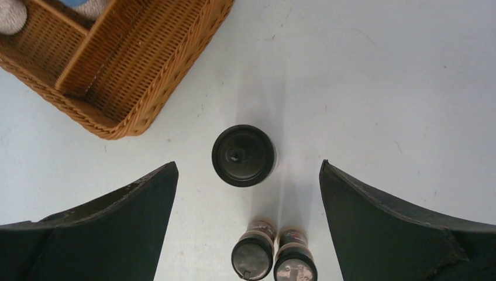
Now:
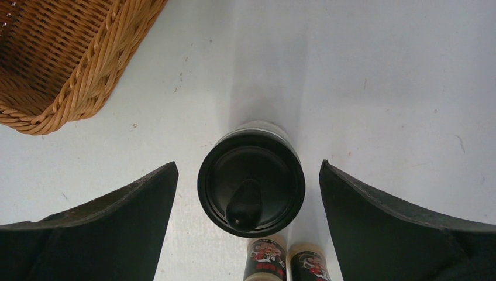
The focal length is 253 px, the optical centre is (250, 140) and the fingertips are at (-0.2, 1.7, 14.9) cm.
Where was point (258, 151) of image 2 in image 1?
[248, 133]
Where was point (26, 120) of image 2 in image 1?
[106, 130]
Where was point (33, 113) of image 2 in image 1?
[109, 127]
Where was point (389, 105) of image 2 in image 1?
[344, 121]
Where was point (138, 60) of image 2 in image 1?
[174, 97]
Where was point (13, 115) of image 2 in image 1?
[99, 127]
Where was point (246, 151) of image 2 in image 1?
[241, 134]
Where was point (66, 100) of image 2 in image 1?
[132, 118]
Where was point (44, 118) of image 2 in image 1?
[117, 128]
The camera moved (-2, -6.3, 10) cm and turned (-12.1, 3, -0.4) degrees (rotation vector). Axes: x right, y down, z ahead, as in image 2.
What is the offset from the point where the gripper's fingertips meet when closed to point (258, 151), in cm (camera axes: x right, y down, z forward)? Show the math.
In image 1: (248, 133)
Lens distortion: small
With the camera's turn undone = (248, 133) rotated by (12.1, -3, 0.4) degrees = (235, 78)
Shift in y = 78 − 151 = -73 px
Pixels from centre = 78 − 140 = -62 px
Depth = (focal length × move down − pixels from centre × move ahead) / shift = (253 × (-6.3) − (-62) × 10) / (-73) = (-1593.9 − (-620)) / (-73) = -973.9 / (-73) = 13.3 cm
Right of the camera = (x − centre x) × depth / focal length = (258 − 250) × 13.3 / 253 = 0.4 cm
Down from the camera = (y − centre y) × depth / focal length = (151 − 140) × 13.3 / 253 = 0.6 cm
Offset = (right, down, depth) − fingertips = (0.4, 0.6, 13.3) − (-0.2, 1.7, 14.9) = (0.6, -1.1, -1.6) cm
If I closed now, would that point be between the fingertips? no
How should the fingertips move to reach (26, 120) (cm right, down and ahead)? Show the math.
In image 1: (106, 130)
Lens distortion: small
With the camera's turn undone = (106, 130) rotated by (12.1, -3, 0.4) degrees = (83, 73)
Shift in x = 83 − 26 = 57 px
Pixels from centre = 83 − 250 = -167 px
Depth = (focal length × move right − pixels from centre × move ahead) / shift = (253 × (-2) − (-167) × 10) / 57 = (-506 − (-1670)) / 57 = 1164 / 57 = 20.4 cm
Right of the camera ≈ -18.3 cm
Down from the camera ≈ -1.6 cm
Offset = (right, down, depth) − fingertips = (-18.3, -1.6, 20.4) − (-0.2, 1.7, 14.9) = (-18.1, -3.3, 5.5) cm
If I closed now, would that point be between the fingertips? no
